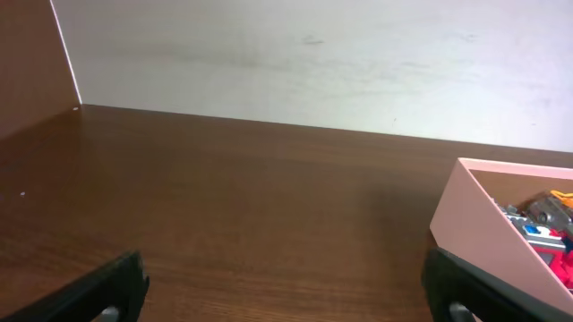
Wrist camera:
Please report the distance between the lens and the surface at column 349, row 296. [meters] 0.277 m
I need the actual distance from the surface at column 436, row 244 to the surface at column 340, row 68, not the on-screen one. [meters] 0.359 m
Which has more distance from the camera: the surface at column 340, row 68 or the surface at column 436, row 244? the surface at column 340, row 68
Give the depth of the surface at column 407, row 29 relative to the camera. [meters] 0.512 m
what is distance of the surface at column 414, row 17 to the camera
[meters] 0.502 m
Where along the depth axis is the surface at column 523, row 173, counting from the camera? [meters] 0.314 m
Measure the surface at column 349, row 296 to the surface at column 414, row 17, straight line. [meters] 0.471 m
